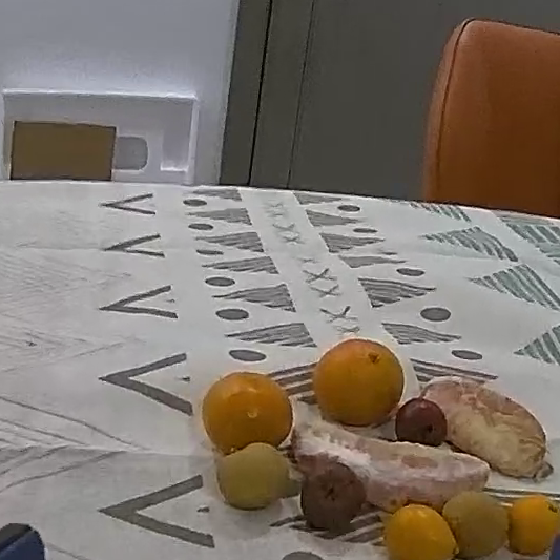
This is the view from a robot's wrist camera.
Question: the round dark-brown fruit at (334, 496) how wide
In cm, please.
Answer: 2.5

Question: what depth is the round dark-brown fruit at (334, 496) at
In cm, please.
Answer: 29.6

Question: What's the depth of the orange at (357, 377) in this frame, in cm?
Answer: 35.2

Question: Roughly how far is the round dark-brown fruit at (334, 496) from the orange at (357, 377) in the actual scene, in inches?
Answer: 2.8

